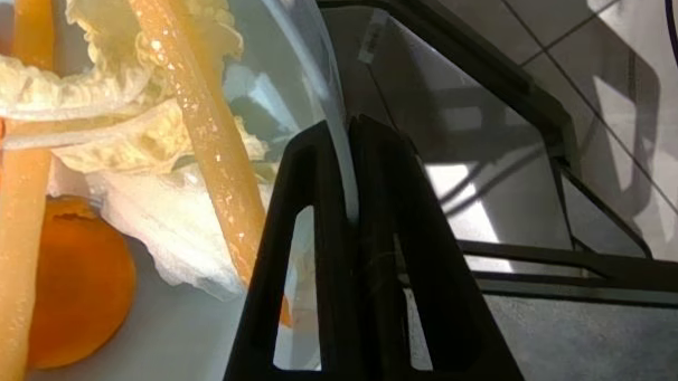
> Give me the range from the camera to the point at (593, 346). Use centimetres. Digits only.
26.0
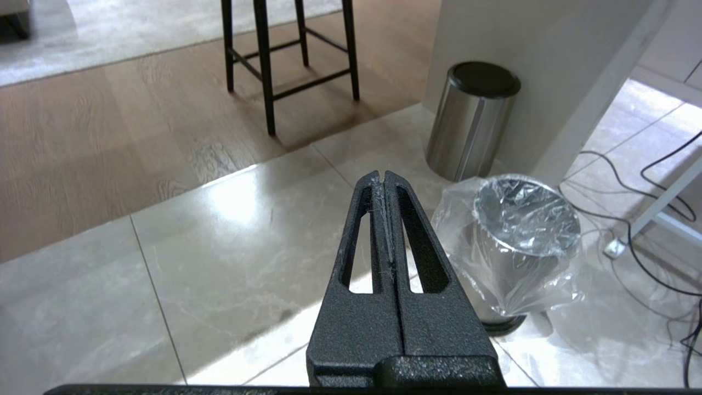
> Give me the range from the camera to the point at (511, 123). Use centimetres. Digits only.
118.3
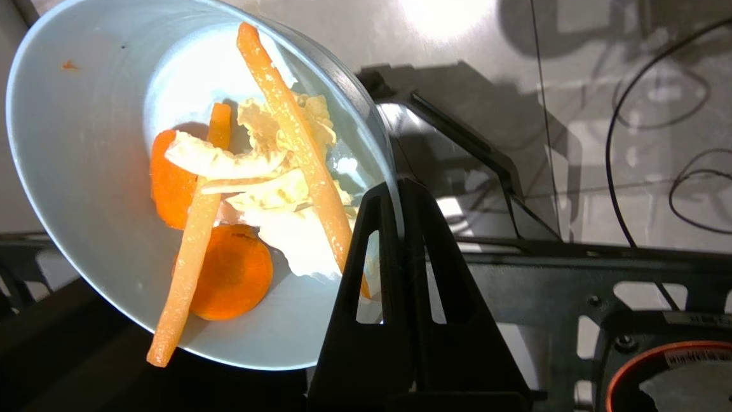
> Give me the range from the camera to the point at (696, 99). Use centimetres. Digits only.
62.0
